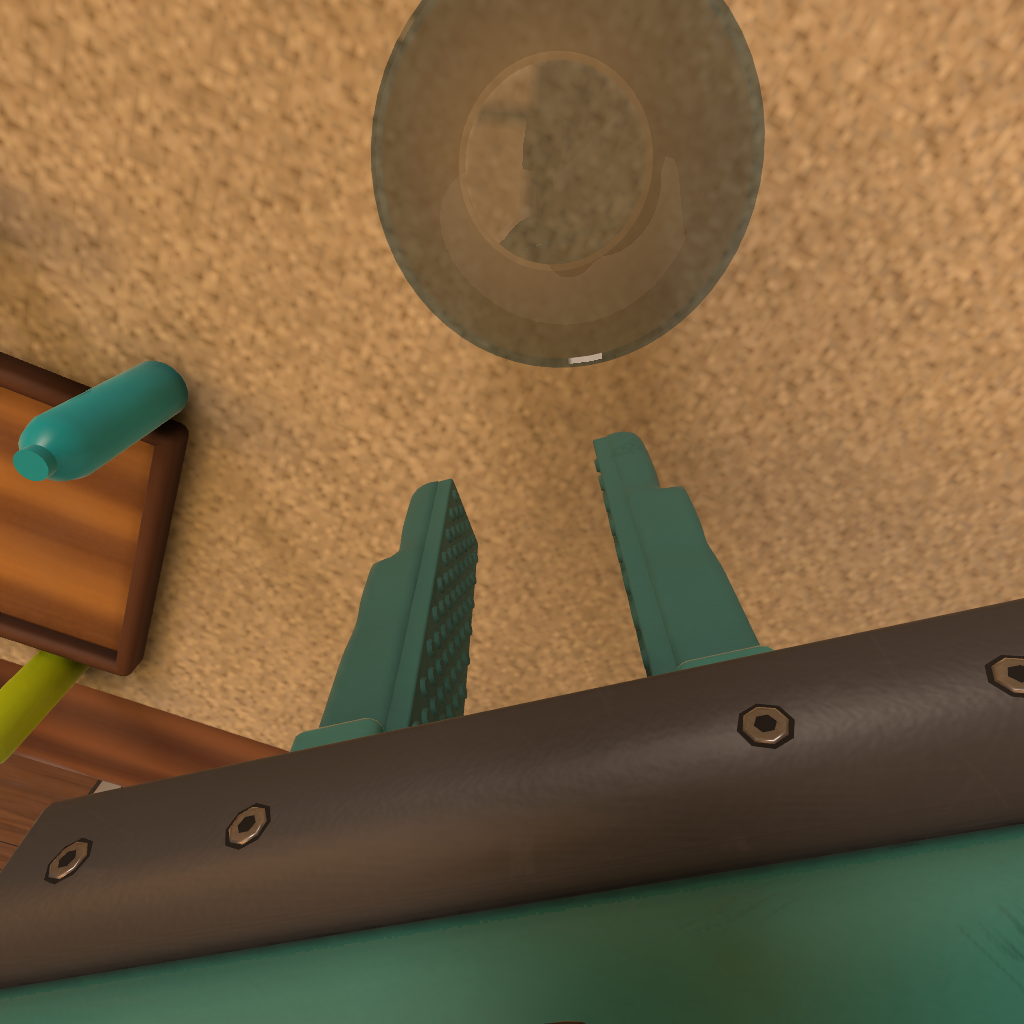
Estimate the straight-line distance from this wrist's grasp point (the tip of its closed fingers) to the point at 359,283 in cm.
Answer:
12.3

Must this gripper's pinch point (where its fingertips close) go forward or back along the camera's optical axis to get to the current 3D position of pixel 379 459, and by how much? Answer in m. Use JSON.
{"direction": "forward", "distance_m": 0.109}

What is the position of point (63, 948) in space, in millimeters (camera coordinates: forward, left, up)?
(58, 41, -39)

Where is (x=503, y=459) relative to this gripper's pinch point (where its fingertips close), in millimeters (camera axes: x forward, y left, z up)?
(106, 8, 17)

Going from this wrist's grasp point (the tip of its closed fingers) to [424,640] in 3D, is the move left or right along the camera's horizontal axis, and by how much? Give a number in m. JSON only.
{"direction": "left", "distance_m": 0.019}

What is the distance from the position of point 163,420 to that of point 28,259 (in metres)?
0.071

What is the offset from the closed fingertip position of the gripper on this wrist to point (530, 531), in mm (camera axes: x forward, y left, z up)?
(122, -3, -13)

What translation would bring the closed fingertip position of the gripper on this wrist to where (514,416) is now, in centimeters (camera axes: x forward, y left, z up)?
(9.7, 0.4, 3.3)

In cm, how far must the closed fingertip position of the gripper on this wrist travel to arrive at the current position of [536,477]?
11.0

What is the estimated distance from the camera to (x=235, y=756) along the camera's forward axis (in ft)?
1.189

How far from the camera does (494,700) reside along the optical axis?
1.058ft

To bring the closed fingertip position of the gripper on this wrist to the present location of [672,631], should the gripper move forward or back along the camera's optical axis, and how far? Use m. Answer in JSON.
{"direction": "back", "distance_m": 0.066}

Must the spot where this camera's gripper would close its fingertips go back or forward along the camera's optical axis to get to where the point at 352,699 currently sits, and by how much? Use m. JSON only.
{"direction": "back", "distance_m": 0.059}

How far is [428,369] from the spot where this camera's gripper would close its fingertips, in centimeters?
10.9

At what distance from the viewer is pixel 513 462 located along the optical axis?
0.851 ft

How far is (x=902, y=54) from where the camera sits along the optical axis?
0.625 feet

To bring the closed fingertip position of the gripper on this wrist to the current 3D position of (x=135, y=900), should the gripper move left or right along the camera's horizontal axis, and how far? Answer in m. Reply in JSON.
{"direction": "left", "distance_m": 0.040}

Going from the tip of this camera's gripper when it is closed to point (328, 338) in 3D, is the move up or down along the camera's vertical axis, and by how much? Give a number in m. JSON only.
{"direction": "up", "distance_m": 0.060}

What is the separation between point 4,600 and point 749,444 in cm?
33.8

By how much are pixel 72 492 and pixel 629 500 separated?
10.04 inches
